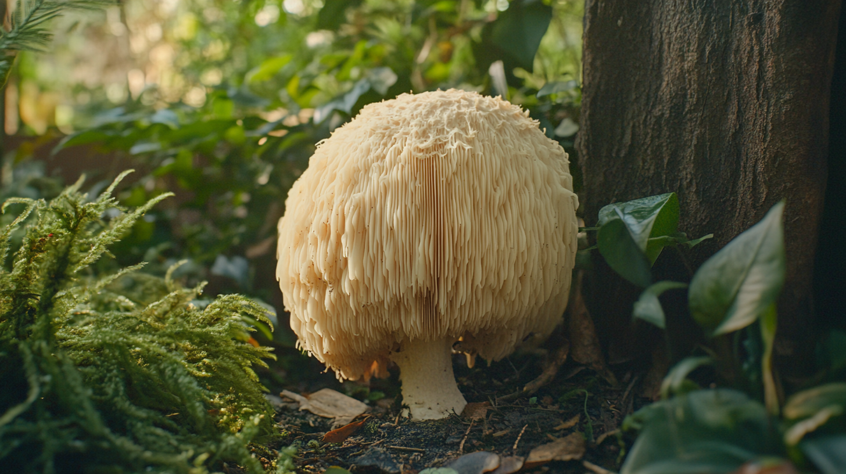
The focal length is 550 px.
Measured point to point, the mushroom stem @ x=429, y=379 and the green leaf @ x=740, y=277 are 7.0 inches apart.
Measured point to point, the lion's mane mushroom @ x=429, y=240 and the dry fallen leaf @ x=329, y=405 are 6.1 inches apart.
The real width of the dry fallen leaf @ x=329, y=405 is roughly 1.0 inches.
